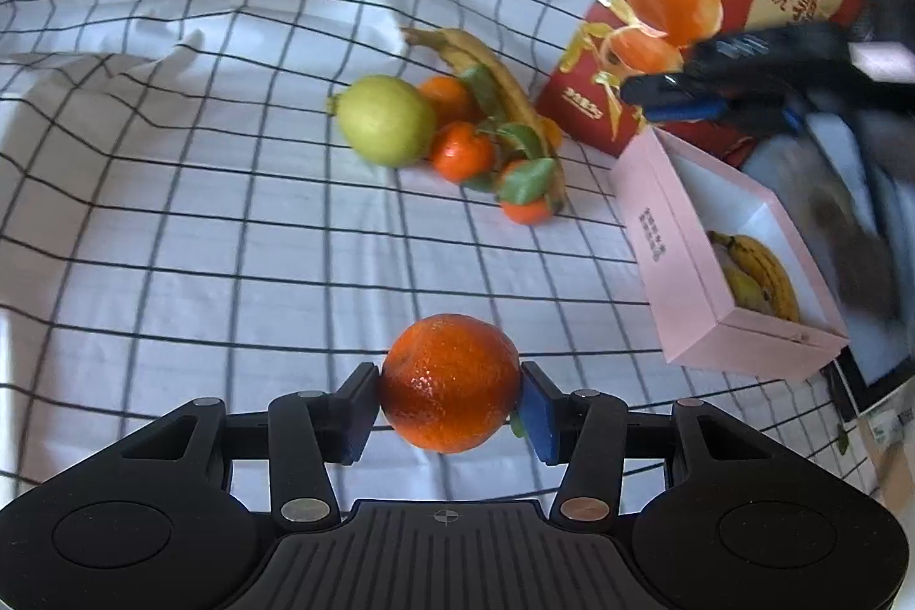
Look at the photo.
Input: Is the cloth @ (190, 252) closer to the image's right edge than to its left edge?
Output: No
Input: If I add a logo on one half, which half keeps it off the part of the cloth @ (190, 252), left or right?
Output: Right
